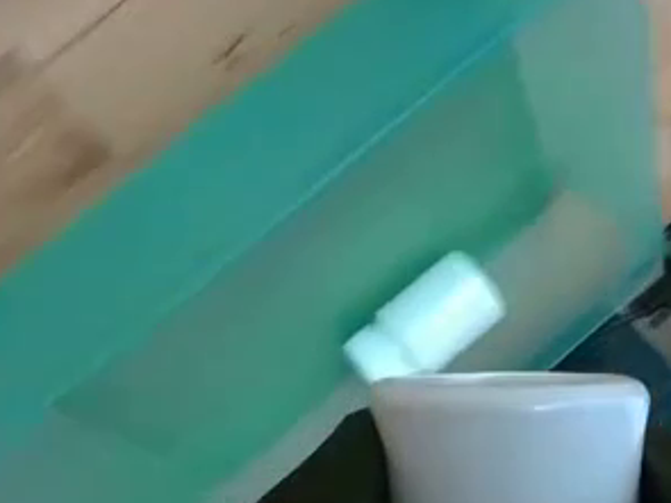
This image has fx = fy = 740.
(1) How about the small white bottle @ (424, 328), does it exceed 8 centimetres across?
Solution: No.
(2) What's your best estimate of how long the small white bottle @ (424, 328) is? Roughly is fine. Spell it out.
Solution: Seven centimetres.
